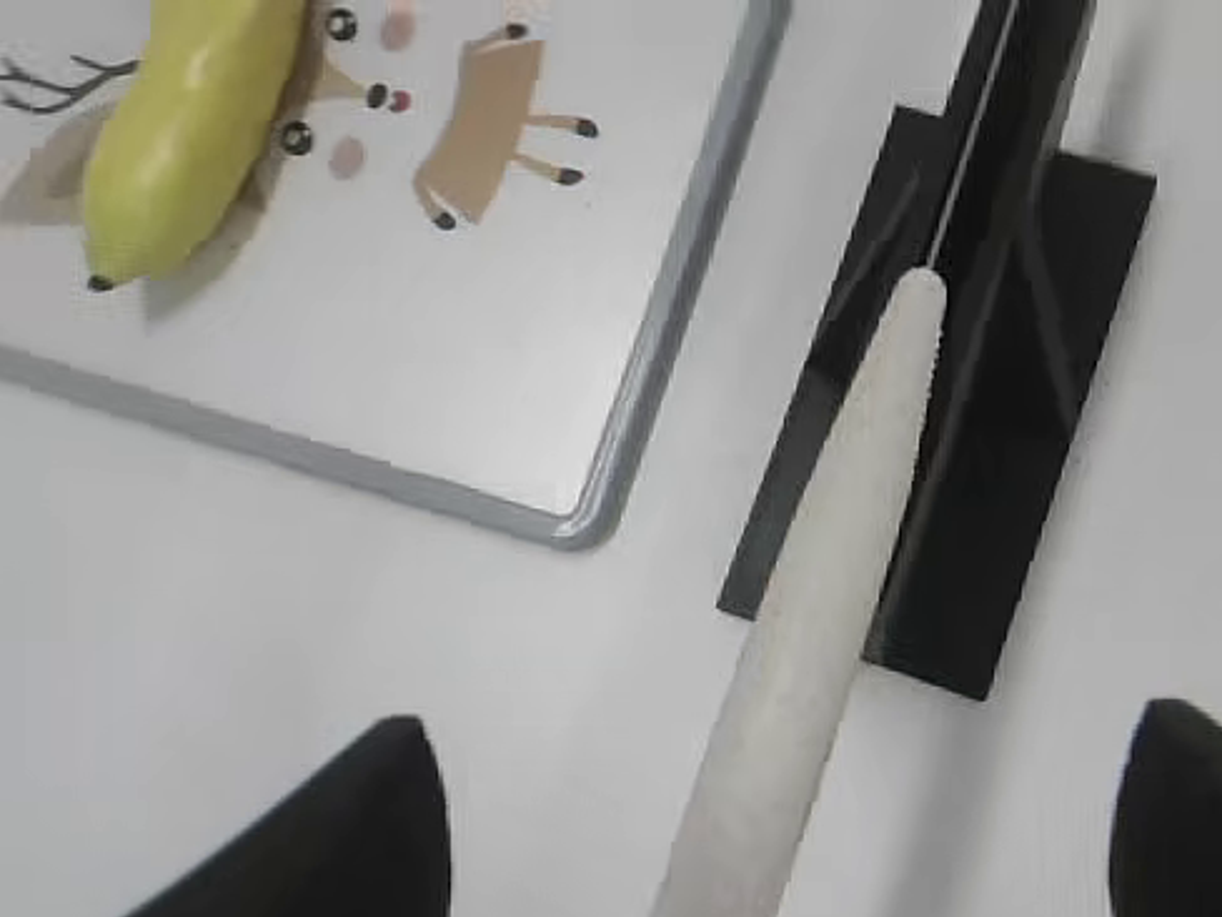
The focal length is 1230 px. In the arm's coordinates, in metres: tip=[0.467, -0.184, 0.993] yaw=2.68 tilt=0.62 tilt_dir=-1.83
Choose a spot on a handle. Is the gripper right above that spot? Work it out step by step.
Handle: at (795, 680)
Going straight down, the gripper lands at: (883, 792)
Gap right in the image ~ -0.007 m
Gap up in the image ~ 0.019 m
Image right, in the arm's axes = (cos(yaw), sin(yaw)) = (cos(2.68), sin(2.68)) = (-0.895, 0.445)
Image up, in the arm's axes = (-sin(yaw), cos(yaw)) = (-0.445, -0.895)
Move = gap right * image right + gap up * image up = -0.007 * (-0.895, 0.445) + 0.019 * (-0.445, -0.895) = (-0.002, -0.020) m
Target = tip + move = (0.467, -0.184) + (-0.002, -0.020) = (0.465, -0.204) m
Length of the move = sqrt((-0.002)**2 + (-0.020)**2) = 0.02010 m
Lined up (within 0.02 m)? 0.02010 >= 0.02, so no
